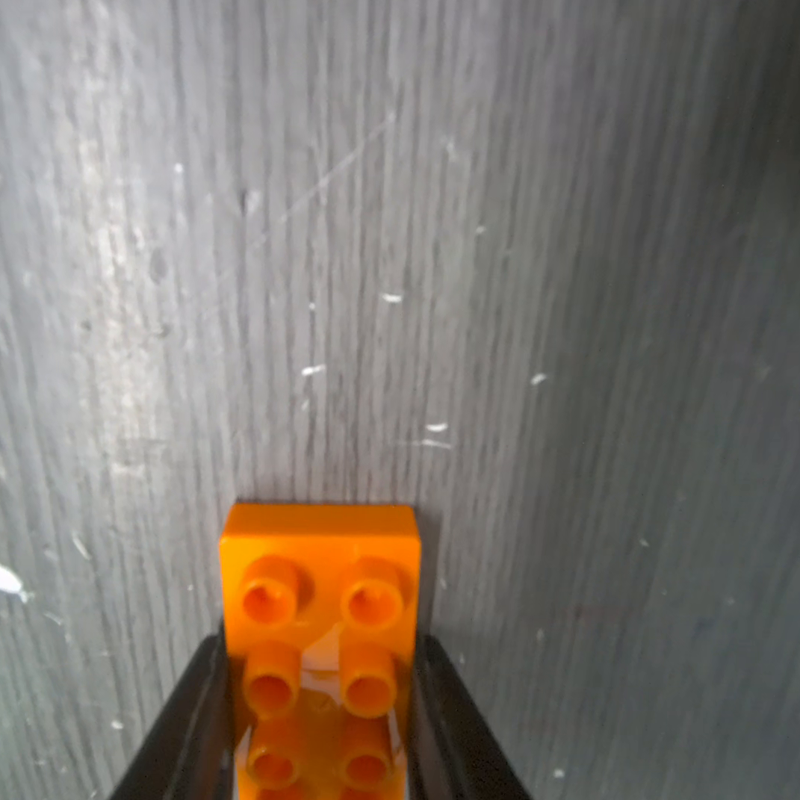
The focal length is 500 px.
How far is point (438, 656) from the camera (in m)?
0.084
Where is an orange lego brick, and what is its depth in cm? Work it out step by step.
Location: (319, 565)
Opposite edges: (231, 661), (411, 661)
Apparent span = 411 - 231 = 180 px
Physical span ~ 3.0 cm
Depth = focal length * physical span / apparent span = 500 * 3.0 / 180 = 8.3 cm
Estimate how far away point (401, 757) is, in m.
0.088
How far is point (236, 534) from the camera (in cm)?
7.9
